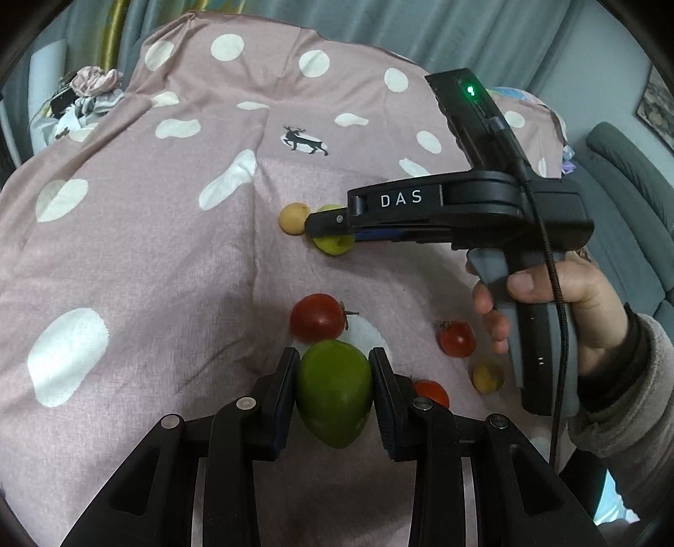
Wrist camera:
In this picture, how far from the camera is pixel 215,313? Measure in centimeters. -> Roughly 11.3 centimeters
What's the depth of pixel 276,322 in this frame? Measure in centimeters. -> Roughly 15.2 centimeters
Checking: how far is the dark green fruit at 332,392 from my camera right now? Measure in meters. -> Roughly 0.091 meters
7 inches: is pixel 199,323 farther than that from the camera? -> Nope
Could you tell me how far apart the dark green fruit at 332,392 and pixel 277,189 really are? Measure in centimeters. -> Roughly 19.0 centimeters
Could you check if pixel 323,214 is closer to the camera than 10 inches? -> Yep
